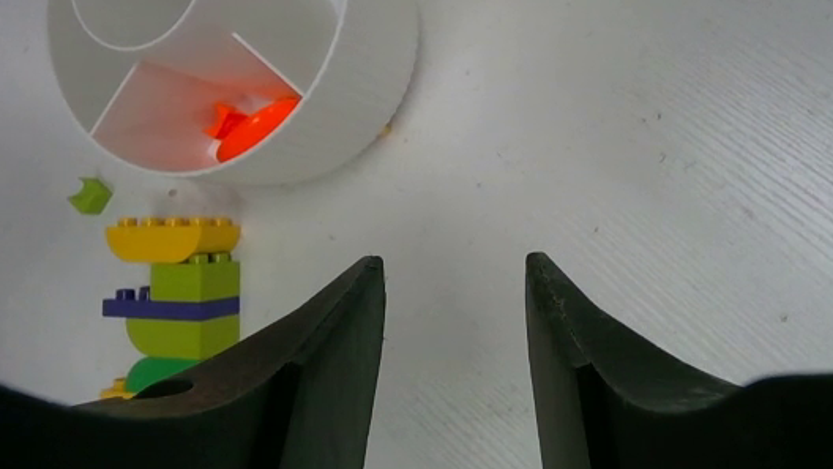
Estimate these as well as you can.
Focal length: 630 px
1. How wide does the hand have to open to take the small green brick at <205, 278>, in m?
approximately 0.022 m
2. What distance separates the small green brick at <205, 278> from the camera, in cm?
approximately 31.8 cm
